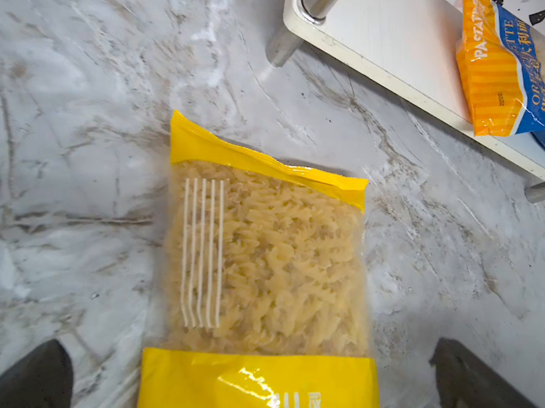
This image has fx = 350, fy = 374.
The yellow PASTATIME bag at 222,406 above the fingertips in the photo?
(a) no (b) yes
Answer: a
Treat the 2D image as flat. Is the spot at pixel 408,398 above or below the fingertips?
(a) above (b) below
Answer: b
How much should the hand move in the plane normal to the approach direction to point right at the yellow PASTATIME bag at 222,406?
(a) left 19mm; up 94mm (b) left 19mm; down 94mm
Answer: b
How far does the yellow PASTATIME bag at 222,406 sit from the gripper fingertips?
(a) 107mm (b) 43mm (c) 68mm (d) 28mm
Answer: a
